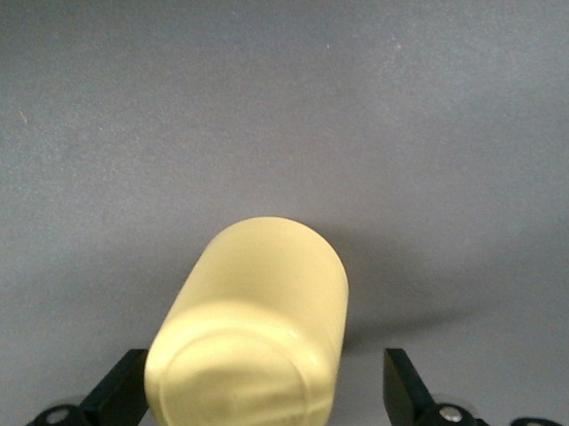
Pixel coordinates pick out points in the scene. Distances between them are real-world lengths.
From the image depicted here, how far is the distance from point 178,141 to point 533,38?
161 millimetres

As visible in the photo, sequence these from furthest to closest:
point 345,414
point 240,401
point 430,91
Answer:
point 345,414
point 430,91
point 240,401

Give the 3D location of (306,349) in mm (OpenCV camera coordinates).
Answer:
(6, 38, 109)

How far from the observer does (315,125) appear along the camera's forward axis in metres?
0.18

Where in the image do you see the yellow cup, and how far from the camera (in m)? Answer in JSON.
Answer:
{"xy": [252, 345], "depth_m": 0.109}

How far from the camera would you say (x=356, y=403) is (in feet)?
0.66

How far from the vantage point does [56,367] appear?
205 millimetres

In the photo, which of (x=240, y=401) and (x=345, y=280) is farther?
(x=345, y=280)

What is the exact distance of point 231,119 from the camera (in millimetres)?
181

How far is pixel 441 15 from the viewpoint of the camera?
17.1cm

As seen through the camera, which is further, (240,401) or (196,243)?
(196,243)

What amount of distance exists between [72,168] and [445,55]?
0.18 meters

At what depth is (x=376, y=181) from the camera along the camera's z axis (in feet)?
0.60

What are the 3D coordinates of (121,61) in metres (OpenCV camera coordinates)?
(-0.073, -0.068, 0.179)

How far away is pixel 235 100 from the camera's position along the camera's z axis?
180mm

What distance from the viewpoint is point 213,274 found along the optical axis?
0.449 feet

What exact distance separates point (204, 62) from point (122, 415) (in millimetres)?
143

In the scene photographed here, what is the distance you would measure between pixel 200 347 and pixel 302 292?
0.118 feet
